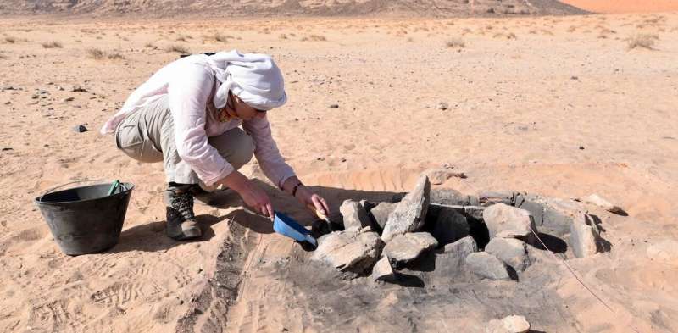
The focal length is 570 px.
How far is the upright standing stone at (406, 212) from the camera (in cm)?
335.7
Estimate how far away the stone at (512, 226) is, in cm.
343.6
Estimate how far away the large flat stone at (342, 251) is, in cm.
308.8
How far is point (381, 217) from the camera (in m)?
3.72
